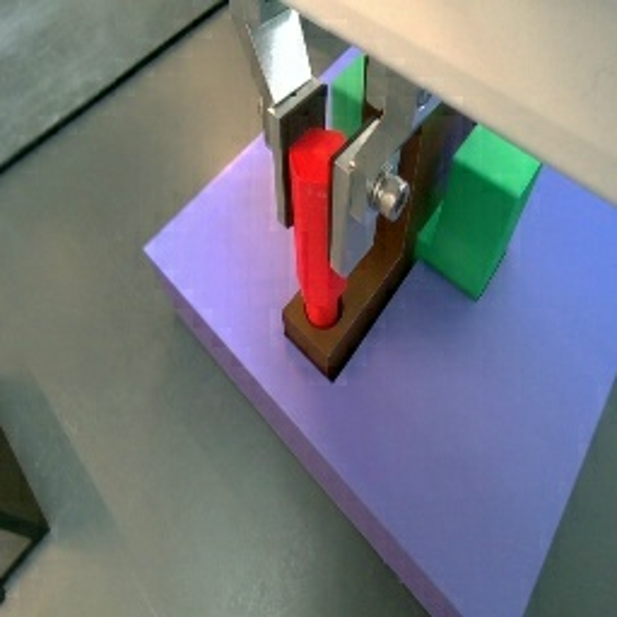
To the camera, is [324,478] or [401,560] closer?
[401,560]

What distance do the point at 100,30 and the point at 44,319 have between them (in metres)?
0.251

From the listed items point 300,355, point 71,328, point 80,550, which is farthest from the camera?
point 71,328

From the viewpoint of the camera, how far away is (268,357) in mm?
190

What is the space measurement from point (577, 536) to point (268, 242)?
0.666 feet

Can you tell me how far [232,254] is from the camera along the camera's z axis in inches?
8.68

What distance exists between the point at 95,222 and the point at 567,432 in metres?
0.344

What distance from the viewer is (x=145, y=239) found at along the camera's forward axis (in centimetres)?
30.5

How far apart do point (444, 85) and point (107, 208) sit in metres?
0.323

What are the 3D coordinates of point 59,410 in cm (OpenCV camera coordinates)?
(-16.1, 5.1, 24.7)

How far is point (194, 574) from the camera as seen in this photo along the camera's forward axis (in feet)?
0.656

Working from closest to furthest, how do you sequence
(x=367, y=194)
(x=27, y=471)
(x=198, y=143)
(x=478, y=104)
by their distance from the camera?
(x=478, y=104) → (x=367, y=194) → (x=27, y=471) → (x=198, y=143)

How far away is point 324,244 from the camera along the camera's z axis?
0.478 feet

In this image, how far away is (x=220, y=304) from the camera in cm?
20.6

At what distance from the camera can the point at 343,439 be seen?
0.556 feet

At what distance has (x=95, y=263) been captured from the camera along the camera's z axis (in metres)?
0.299

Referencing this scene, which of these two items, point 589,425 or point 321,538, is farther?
point 321,538

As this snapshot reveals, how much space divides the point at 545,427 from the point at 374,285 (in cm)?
8.9

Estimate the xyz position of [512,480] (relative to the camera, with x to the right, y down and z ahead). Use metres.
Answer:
(0.088, 0.054, 0.156)

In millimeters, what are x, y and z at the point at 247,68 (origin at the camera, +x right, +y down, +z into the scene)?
(-58, -190, 395)

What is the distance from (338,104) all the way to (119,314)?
7.57 inches

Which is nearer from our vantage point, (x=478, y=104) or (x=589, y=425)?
(x=478, y=104)

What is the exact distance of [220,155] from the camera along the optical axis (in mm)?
341
